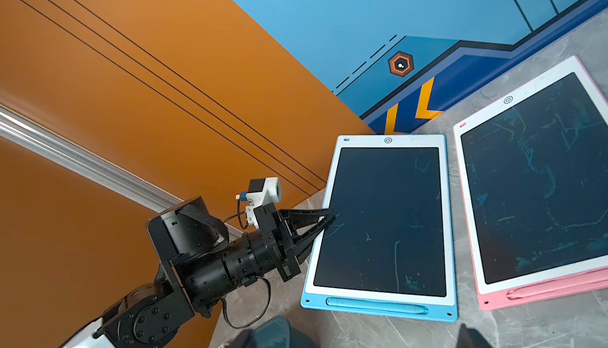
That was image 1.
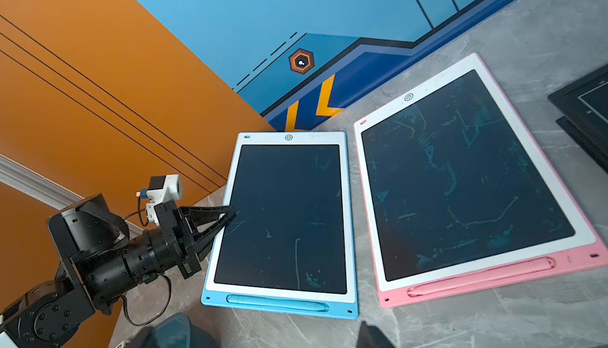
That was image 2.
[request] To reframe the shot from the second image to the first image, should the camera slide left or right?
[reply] Left.
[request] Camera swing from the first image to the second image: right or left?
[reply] Right.
